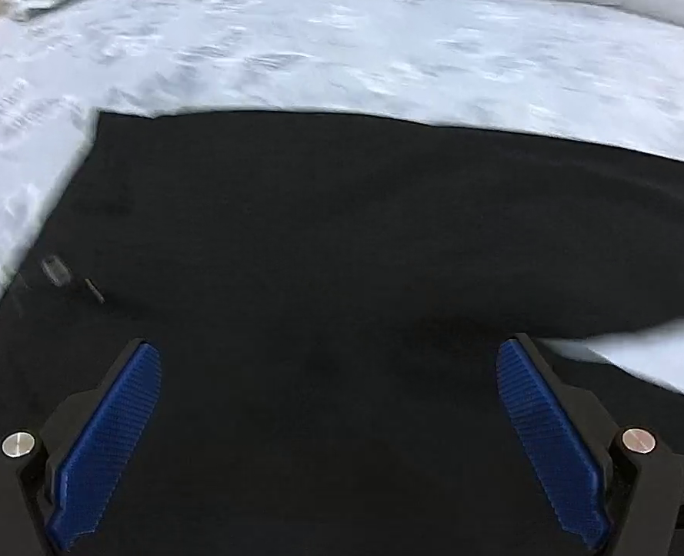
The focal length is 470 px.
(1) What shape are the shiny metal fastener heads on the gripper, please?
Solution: The metal fastener heads are round.
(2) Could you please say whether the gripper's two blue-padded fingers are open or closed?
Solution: The two fingers are open, with a wide gap between them.
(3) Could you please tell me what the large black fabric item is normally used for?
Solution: Wearing as clothing
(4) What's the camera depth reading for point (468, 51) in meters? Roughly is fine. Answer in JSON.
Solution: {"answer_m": 0.53}
